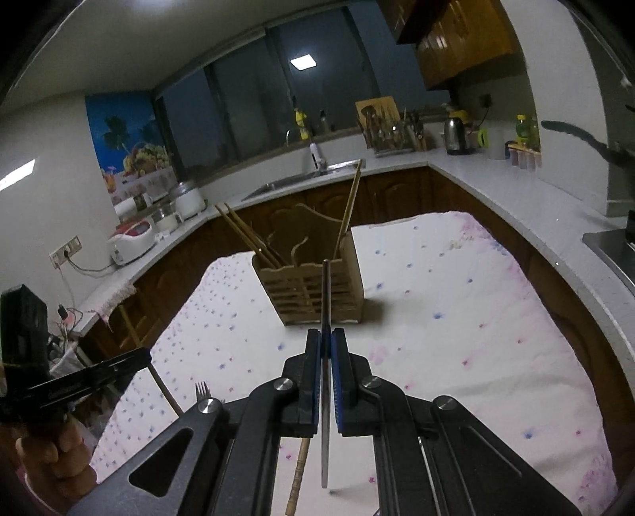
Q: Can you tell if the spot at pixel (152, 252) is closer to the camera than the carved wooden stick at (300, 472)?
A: No.
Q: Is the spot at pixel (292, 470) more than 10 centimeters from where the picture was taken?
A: Yes.
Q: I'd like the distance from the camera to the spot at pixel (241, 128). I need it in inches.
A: ~72.5 inches.
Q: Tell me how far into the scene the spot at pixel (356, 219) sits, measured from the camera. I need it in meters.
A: ~1.405 meters.
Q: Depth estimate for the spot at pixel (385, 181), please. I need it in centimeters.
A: ~126.2 centimeters.
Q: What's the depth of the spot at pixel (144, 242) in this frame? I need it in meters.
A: ~1.196 meters.
